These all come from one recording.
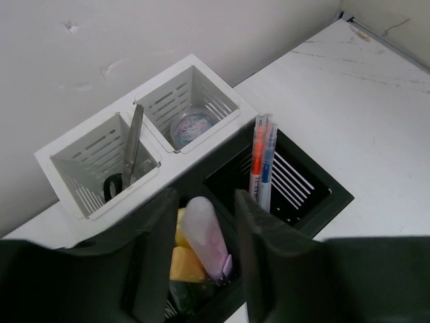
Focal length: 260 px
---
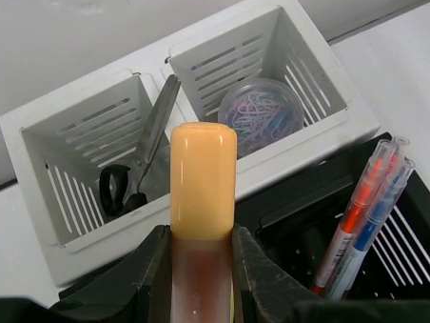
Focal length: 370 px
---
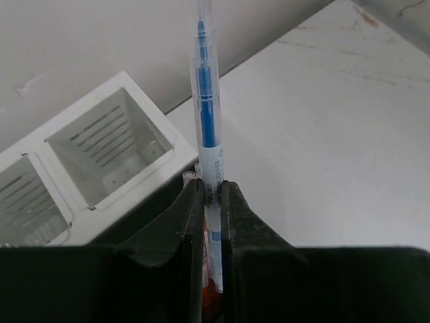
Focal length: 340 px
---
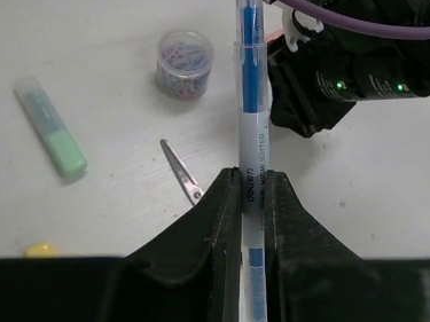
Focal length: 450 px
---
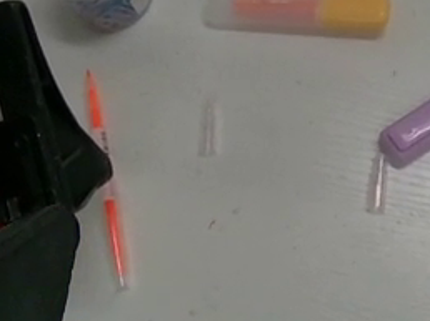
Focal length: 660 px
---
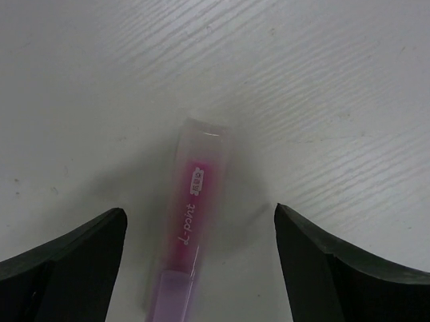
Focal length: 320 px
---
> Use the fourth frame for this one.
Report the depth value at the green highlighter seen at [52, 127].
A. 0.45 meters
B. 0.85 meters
A. 0.45 meters
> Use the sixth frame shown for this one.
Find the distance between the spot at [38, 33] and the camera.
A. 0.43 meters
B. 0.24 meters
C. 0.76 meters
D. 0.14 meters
D. 0.14 meters
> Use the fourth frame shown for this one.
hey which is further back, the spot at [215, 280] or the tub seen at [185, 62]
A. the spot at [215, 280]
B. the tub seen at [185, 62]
B. the tub seen at [185, 62]
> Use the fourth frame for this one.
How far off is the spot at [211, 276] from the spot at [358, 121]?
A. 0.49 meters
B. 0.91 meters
A. 0.49 meters
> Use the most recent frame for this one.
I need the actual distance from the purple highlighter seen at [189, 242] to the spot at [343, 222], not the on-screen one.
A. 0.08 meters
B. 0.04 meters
A. 0.08 meters
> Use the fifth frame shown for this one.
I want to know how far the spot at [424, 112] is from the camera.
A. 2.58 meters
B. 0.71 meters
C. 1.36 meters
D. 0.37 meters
D. 0.37 meters
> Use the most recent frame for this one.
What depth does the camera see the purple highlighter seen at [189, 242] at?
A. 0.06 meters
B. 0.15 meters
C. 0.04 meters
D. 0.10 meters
B. 0.15 meters
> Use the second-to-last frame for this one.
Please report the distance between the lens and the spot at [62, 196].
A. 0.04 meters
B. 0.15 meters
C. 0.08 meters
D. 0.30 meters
D. 0.30 meters
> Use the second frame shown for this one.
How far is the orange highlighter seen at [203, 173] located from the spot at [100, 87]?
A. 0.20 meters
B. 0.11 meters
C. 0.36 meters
B. 0.11 meters
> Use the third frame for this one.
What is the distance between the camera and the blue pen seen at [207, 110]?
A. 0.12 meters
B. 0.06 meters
A. 0.12 meters
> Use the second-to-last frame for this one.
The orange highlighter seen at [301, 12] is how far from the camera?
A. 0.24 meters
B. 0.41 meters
B. 0.41 meters
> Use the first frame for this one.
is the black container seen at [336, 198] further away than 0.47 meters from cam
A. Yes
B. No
B. No
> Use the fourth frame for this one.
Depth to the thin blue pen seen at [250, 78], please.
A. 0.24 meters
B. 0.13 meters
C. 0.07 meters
B. 0.13 meters
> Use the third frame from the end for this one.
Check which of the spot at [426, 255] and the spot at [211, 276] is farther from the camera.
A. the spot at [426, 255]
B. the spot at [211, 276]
A. the spot at [426, 255]
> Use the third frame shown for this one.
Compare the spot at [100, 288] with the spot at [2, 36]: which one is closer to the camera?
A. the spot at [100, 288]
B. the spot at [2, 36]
A. the spot at [100, 288]
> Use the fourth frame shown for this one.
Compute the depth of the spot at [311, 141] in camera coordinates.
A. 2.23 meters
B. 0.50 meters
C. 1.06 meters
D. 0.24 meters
B. 0.50 meters
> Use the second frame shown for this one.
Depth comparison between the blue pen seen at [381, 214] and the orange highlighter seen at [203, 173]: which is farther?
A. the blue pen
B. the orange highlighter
A. the blue pen
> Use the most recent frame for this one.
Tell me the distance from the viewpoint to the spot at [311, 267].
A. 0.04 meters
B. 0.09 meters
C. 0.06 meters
B. 0.09 meters
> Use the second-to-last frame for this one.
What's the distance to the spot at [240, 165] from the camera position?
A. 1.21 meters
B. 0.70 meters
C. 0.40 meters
C. 0.40 meters
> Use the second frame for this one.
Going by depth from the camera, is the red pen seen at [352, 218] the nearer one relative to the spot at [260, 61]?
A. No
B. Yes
B. Yes
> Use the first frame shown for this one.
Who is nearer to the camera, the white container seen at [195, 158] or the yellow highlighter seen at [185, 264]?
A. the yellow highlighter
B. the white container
A. the yellow highlighter
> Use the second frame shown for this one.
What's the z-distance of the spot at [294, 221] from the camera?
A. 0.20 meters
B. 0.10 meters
A. 0.20 meters
